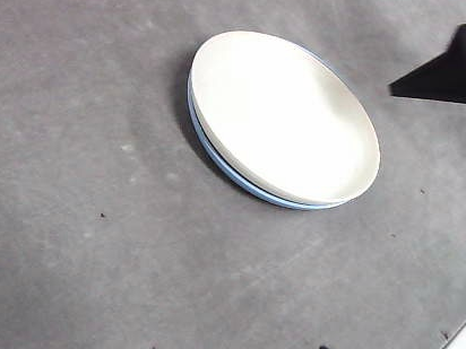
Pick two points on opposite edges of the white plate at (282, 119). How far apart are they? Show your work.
True span ≈ 20.5 cm
Opposite edges: (206, 43), (358, 194)
Span in the image = sqrt((358 - 206)^2 + (194 - 43)^2) = 214 px
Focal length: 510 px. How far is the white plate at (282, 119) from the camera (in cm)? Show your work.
Depth = focal length * true span / span in the image = 510 * 20.5 / 214 = 48.9 cm
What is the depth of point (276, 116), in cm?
51.8
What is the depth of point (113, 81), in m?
0.458
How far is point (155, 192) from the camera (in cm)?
42.6
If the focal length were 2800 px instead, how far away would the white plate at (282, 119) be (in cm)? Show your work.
Depth = focal length * true span / span in the image = 2800 * 20.5 / 214 = 268.2 cm
